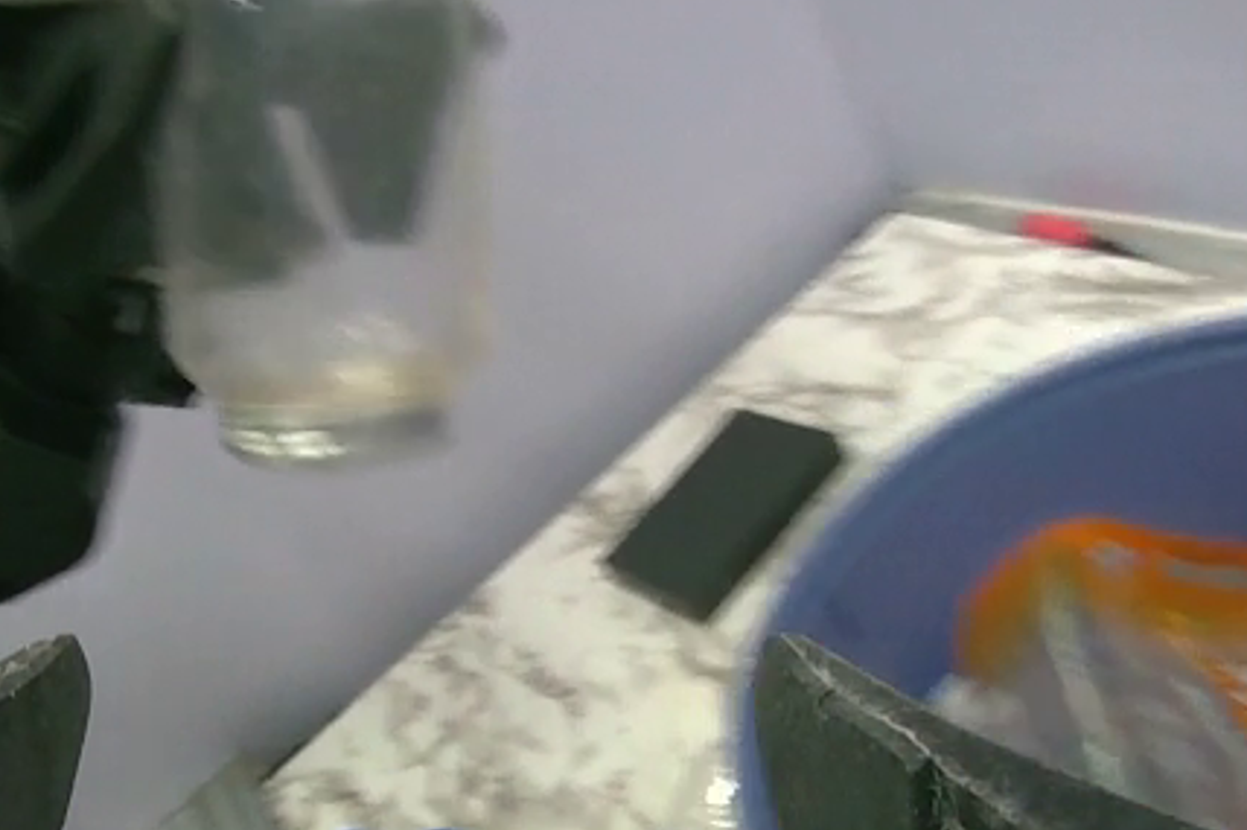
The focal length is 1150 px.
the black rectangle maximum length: 15.9 centimeters
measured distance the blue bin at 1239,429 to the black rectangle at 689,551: 44.4 centimeters
